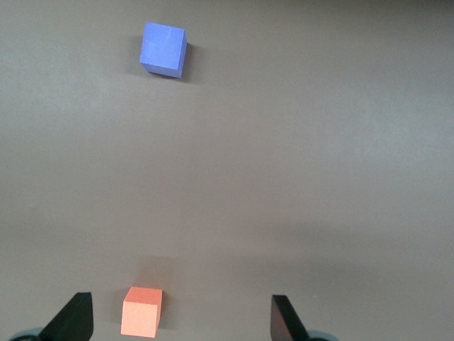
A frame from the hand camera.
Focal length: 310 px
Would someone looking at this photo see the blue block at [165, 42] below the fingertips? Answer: no
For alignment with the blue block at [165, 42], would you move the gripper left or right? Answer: left
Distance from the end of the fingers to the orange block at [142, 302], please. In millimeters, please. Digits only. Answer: 405
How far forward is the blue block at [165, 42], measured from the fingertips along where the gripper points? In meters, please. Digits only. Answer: 0.325
